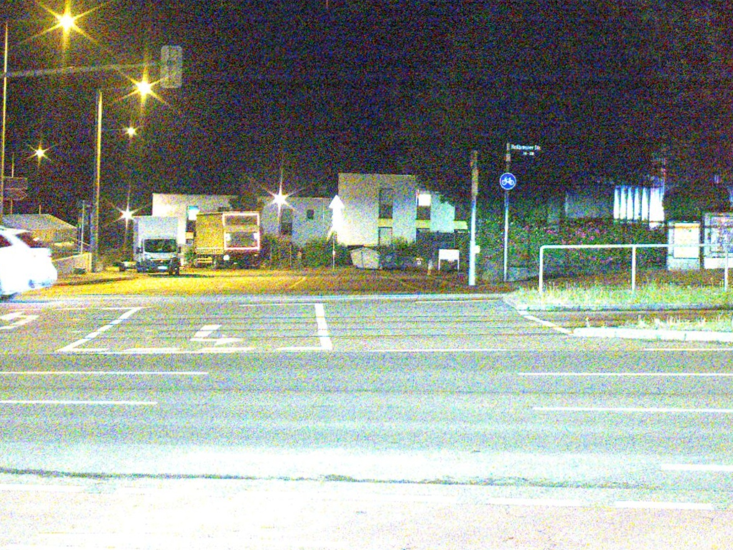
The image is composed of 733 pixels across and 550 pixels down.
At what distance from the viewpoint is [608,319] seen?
98.8ft

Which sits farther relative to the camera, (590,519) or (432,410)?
(432,410)

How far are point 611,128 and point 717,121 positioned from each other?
4.48 meters

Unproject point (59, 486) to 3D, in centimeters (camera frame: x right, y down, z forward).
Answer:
(-175, 120, 1220)

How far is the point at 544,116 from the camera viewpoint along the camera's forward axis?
190ft

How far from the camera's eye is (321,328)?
2895 cm

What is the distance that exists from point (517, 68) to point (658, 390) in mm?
40295

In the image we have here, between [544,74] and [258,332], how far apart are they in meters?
30.9

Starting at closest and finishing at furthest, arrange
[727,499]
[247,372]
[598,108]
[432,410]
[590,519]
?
[590,519] < [727,499] < [432,410] < [247,372] < [598,108]

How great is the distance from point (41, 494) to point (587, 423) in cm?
549

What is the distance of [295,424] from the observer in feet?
52.0

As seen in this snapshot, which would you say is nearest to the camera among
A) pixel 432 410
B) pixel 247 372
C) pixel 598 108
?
pixel 432 410

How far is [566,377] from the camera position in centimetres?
2007

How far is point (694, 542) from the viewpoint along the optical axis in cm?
1046

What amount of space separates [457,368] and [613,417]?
4667 millimetres

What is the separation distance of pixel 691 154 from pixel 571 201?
7487mm

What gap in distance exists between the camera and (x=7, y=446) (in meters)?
14.3

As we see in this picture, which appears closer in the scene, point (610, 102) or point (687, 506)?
point (687, 506)

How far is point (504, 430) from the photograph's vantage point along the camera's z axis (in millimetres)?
15578

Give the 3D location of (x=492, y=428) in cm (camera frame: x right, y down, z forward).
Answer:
(94, 113, 1588)

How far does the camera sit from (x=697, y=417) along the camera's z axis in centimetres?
1655

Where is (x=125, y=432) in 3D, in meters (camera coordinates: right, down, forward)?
(-1.71, 1.10, 15.15)

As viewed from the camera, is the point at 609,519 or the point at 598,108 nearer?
the point at 609,519
